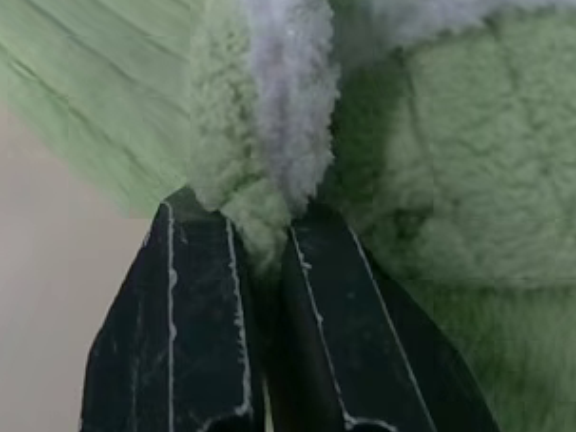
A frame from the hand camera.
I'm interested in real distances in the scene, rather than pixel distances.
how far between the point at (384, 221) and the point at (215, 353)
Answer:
They're about 1.4 inches apart.
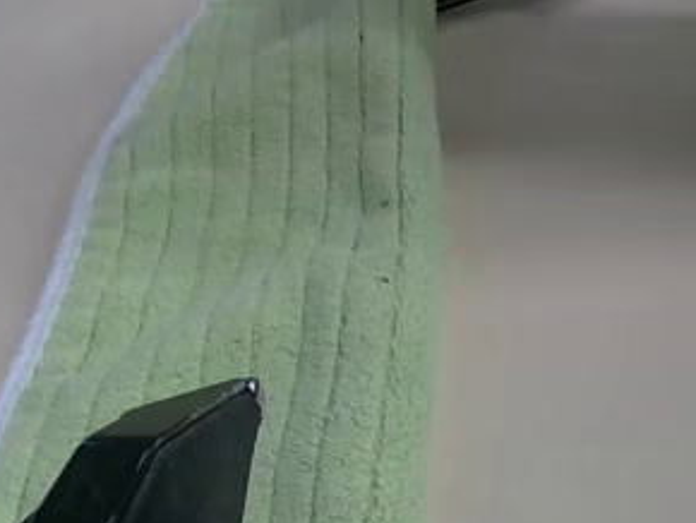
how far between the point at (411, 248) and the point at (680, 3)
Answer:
They're about 6.1 inches apart.
